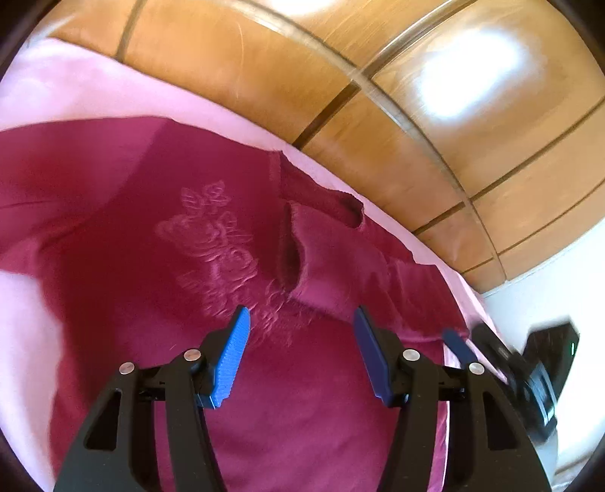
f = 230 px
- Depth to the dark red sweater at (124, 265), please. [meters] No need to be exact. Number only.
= 0.11
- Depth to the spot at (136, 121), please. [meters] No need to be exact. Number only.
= 0.15
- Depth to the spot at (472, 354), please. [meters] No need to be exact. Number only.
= 0.19
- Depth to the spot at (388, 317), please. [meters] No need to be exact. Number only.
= 0.22
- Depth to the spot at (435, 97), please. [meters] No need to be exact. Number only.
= 0.27
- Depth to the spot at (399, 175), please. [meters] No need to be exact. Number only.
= 0.41
